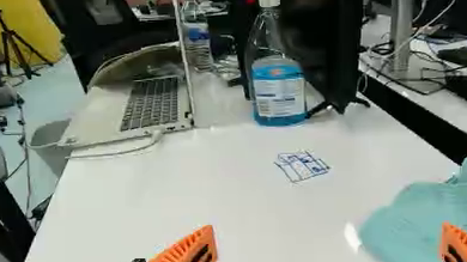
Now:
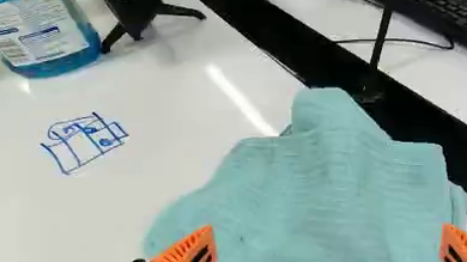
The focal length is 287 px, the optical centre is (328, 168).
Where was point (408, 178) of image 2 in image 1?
out of view
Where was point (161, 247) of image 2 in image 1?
[368, 234]
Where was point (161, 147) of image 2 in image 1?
[353, 179]
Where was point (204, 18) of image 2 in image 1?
[369, 107]
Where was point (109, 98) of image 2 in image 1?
[315, 145]
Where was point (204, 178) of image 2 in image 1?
[386, 203]
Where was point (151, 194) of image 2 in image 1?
[351, 205]
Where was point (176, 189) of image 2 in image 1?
[368, 205]
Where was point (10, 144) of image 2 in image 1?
[255, 159]
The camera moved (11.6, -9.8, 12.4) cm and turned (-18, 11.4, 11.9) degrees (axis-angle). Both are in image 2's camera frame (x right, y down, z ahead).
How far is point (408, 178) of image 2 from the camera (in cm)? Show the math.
In image 1: out of view, so can't triangulate
Estimated depth ≈ 24.4 cm
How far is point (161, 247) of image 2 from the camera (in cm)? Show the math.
In image 1: (368, 234)
Lens distortion: small
Corrected for the turn = (368, 234) rotated by (18, -11.4, -11.9) degrees = (313, 139)
Disparity in x = 313 - 161 = 152 px
Pixels from centre = 313 - 328 = -15 px
Depth = (focal length × move right - pixels from centre × move ahead) / disparity = (287 × 11.6 - (-15) × 12.4) / 152 = (3329.2 - (-186)) / 152 = 3515.2 / 152 = 23.1 cm
